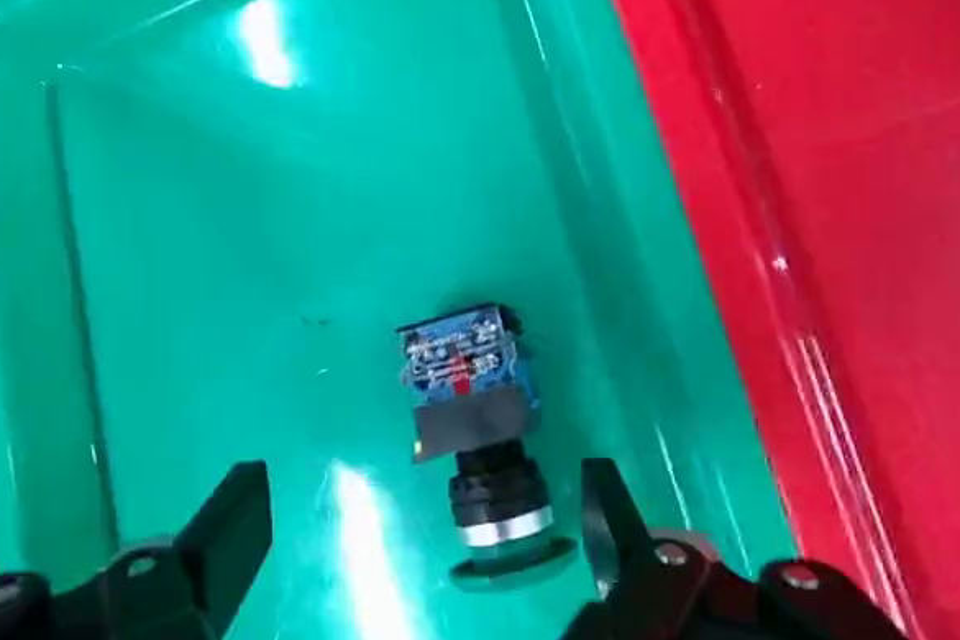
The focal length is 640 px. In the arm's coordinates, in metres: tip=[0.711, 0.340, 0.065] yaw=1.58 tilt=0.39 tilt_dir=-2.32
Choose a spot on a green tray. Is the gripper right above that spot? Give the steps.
Green tray: pixel (322, 107)
Where the gripper would land: (465, 453)
Offset right in the image ~ -0.064 m
Offset up in the image ~ 0.121 m
Image right, in the arm's axes = (cos(yaw), sin(yaw)) = (cos(1.58), sin(1.58)) = (-0.009, 1.000)
Image up, in the arm's axes = (-sin(yaw), cos(yaw)) = (-1.000, -0.009)
Move = offset right * image right + offset up * image up = -0.064 * (-0.009, 1.000) + 0.121 * (-1.000, -0.009) = (-0.120, -0.065) m
Target = tip + move = (0.711, 0.340) + (-0.120, -0.065) = (0.591, 0.275) m
Length of the move = sqrt((-0.120)**2 + (-0.065)**2) = 0.136 m
Lined up (within 0.02 m)? 0.136 >= 0.02, so no
